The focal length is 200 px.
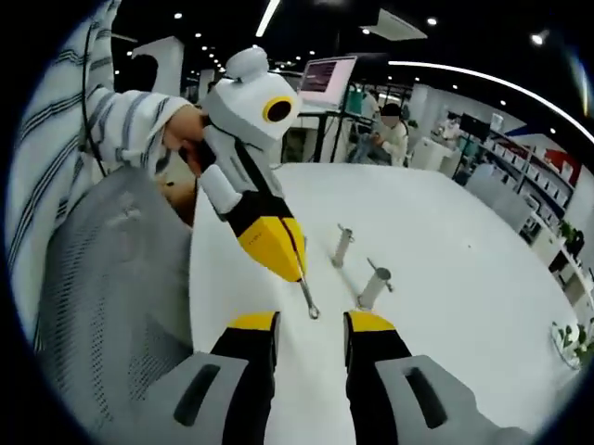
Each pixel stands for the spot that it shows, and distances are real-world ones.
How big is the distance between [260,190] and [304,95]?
823 mm

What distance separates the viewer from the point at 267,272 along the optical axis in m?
0.26

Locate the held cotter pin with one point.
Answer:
(307,299)

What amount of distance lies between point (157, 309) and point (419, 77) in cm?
660.8

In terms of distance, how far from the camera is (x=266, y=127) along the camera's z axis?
15.4cm

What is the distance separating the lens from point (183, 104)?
147mm

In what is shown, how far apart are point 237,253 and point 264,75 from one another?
239 millimetres

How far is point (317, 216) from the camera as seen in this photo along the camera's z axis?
387 mm

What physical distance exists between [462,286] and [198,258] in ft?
1.50

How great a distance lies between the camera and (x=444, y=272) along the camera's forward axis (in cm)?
29.8

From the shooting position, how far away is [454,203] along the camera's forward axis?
58.6 cm

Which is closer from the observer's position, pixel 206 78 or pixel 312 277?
pixel 312 277

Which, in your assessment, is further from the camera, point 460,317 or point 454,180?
point 454,180

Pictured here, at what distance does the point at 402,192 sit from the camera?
557 mm

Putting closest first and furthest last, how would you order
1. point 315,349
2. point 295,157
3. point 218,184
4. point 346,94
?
point 218,184 → point 315,349 → point 346,94 → point 295,157

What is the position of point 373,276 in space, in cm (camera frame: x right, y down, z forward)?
(7.6, 5.7, 21.0)

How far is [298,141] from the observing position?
2.43 metres

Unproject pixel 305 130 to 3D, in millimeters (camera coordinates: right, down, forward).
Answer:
(-12, -1258, 2349)
